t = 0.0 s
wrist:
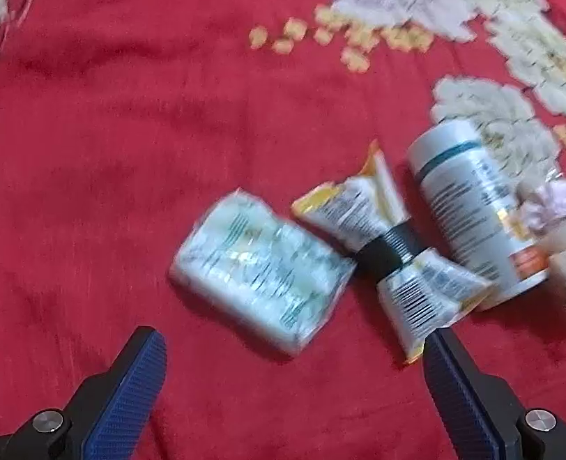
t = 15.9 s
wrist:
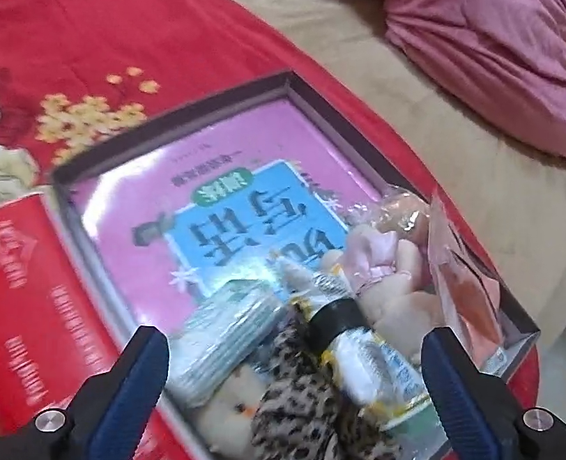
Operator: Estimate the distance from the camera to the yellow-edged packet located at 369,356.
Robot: 18.8 centimetres
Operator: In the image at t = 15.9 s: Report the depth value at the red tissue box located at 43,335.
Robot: 17.0 centimetres
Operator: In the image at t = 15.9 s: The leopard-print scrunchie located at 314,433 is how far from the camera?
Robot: 19.2 centimetres
